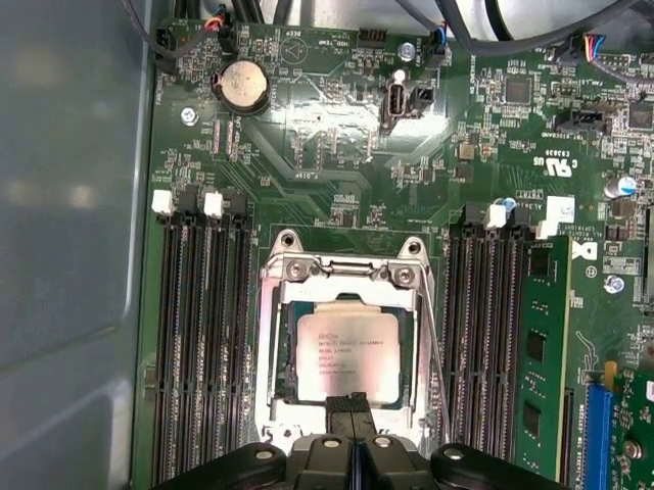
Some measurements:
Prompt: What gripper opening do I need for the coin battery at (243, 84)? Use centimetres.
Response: About 2.2 cm, judging by the image.

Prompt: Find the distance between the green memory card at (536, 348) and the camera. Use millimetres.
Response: 163 mm or so.

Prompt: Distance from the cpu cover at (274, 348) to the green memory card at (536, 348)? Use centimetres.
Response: It comes to 10.8 cm.

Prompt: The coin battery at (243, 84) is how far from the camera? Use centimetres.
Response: Approximately 17.3 cm.

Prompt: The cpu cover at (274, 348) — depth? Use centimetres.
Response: 17.4 cm from the camera.

